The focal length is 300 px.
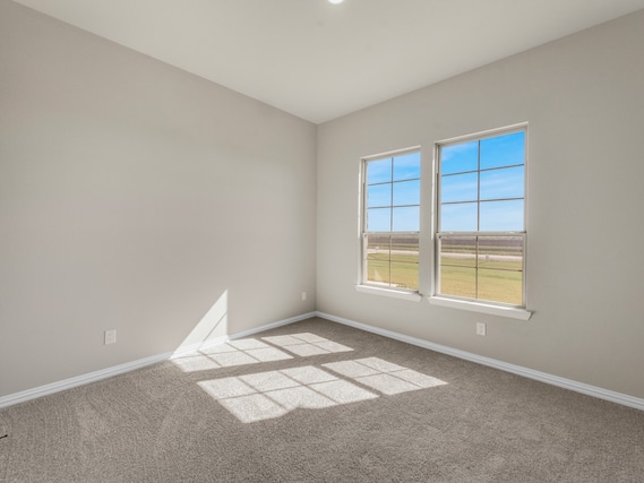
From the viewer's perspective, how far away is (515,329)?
9.52 feet

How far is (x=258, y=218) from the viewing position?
154 inches

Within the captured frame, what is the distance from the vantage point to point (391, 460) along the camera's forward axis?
1.78 metres

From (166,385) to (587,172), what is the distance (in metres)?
3.95

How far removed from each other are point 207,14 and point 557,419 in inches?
158

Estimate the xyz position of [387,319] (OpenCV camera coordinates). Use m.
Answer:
(0.83, 0.99, 3.88)

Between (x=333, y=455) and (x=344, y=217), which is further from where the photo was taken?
(x=344, y=217)

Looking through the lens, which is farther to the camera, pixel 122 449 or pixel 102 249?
pixel 102 249

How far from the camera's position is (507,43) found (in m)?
2.73

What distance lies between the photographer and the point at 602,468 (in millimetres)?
1743

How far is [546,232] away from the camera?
275 cm

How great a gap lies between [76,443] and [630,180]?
429 centimetres

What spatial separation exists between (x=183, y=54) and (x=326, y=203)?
8.22 ft

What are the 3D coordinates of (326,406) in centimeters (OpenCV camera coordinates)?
(3, 126, 232)

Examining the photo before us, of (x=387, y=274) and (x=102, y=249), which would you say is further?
(x=387, y=274)

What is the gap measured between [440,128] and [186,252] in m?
3.08

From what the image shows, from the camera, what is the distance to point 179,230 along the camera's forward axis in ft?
10.3

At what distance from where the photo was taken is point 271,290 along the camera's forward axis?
411cm

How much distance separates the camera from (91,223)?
8.41 feet

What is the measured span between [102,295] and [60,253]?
0.47 meters

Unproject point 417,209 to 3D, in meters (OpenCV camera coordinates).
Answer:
(1.14, -0.38, 3.67)

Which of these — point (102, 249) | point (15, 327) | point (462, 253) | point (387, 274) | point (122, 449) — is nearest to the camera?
point (122, 449)

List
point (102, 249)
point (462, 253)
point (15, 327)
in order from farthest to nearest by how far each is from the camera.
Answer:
point (462, 253) → point (102, 249) → point (15, 327)
